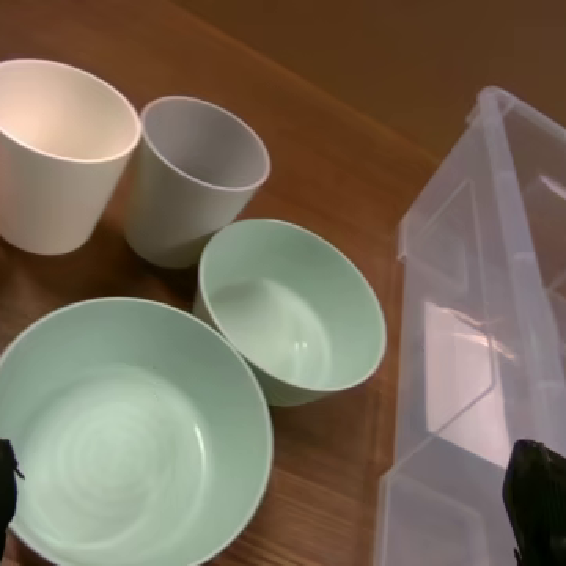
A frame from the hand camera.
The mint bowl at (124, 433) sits 17.2 centimetres from the gripper's fingertips.
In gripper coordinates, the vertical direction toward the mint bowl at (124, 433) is down.
